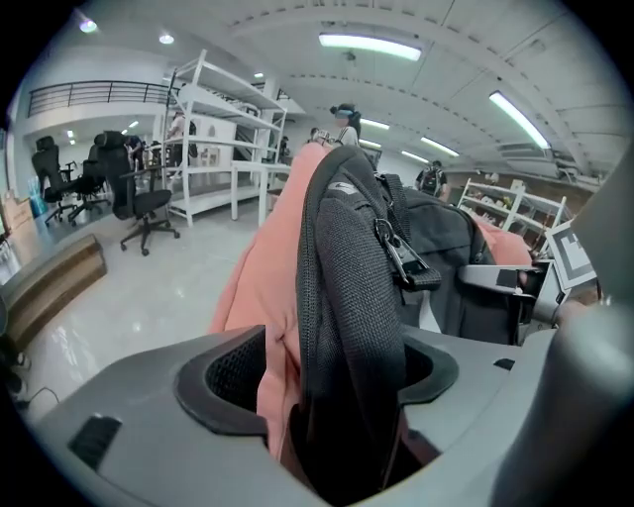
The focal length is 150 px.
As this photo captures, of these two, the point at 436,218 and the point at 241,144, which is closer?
the point at 436,218

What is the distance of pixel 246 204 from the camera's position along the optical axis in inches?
95.94

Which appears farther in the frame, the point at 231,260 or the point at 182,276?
the point at 231,260

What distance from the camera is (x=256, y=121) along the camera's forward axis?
1.76 metres

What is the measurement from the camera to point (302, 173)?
207mm

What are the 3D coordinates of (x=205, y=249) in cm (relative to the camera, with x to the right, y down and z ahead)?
(-107.8, -4.3, 121.7)

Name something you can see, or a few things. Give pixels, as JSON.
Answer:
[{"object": "coarse mesh strap", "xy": [347, 287]}]

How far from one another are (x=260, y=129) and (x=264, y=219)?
7.268ft

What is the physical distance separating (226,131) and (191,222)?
4.11m

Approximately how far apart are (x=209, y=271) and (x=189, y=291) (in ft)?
0.76

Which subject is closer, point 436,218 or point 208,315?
point 436,218

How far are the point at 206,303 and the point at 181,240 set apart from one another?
925 mm

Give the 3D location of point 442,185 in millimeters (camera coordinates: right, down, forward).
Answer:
(2215, -1231, 2126)

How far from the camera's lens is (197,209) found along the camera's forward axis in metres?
1.51

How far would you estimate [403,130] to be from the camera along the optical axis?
3496 millimetres

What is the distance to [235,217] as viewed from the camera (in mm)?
1808

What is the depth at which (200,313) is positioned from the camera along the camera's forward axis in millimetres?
736

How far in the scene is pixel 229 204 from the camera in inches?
89.92
